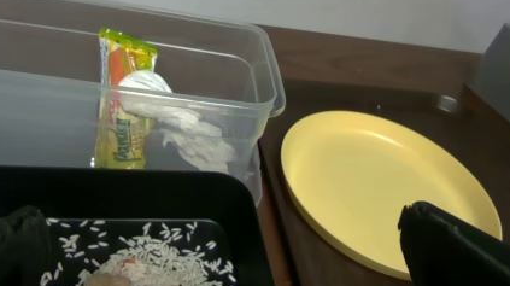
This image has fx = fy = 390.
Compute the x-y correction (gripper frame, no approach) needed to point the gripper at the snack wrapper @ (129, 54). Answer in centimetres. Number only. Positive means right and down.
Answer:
[-8.1, +5.4]
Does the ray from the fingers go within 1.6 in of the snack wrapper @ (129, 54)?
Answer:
no
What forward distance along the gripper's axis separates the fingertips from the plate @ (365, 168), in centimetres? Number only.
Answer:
22.6
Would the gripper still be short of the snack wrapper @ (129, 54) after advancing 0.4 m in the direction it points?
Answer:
no
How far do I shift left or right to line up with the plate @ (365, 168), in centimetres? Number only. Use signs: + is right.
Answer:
+13.6
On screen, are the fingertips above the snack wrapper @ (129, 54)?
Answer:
no
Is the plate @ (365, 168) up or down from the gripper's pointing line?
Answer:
down
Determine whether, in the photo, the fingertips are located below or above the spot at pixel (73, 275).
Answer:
above
